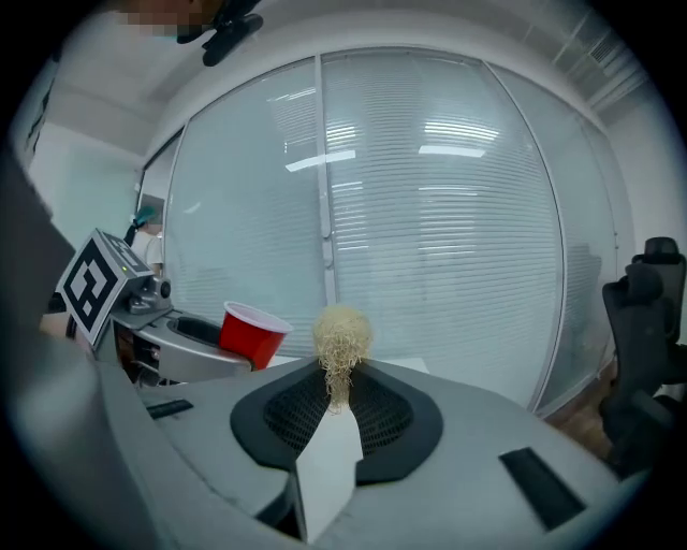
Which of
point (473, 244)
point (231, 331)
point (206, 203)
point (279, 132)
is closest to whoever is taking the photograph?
point (231, 331)

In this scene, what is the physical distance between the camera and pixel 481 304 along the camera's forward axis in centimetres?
46.0

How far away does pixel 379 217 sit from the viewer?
0.500m

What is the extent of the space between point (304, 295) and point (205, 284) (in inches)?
20.73

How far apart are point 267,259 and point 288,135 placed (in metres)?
0.527

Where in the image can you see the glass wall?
(429, 215)

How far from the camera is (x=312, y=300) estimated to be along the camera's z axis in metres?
0.554

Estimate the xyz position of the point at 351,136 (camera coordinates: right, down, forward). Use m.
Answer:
(0.028, -0.508, 0.496)

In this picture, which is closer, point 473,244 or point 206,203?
point 473,244

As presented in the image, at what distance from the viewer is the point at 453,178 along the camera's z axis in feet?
1.479

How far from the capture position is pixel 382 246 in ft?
1.652

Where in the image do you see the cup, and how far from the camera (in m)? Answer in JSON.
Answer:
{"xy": [252, 333], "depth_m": 0.114}

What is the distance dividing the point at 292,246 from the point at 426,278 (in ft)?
1.535

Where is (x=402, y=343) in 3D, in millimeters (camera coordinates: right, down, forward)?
(197, 237, 509)

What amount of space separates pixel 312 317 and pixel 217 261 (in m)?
0.505

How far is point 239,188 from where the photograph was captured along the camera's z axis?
1.903 ft

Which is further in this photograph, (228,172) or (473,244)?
(228,172)

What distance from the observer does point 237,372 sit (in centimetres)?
9.8

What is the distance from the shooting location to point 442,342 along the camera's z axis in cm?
48.7
